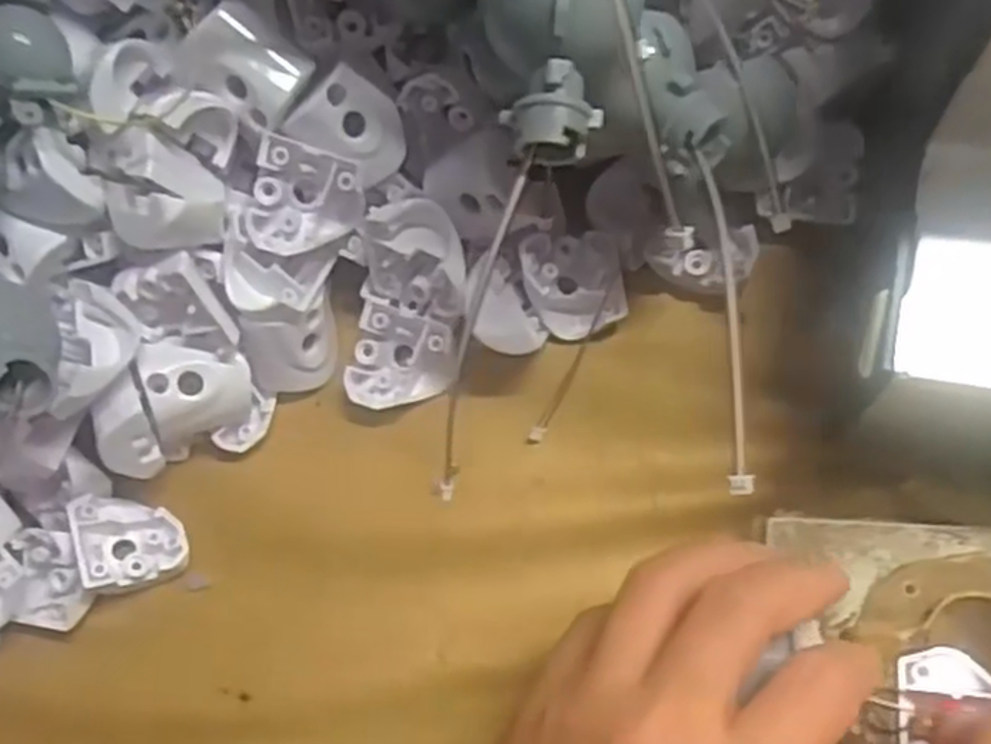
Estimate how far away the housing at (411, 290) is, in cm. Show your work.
Opposite edges: (419, 196), (392, 409)
Real size ≈ 6.6 cm
Apparent size = sqrt((419 - 392)^2 + (409 - 196)^2) = 215 px
Focal length ≈ 940 px
Distance from the camera = focal length * real size / apparent size = 940 * 6.6 / 215 = 28.9 cm
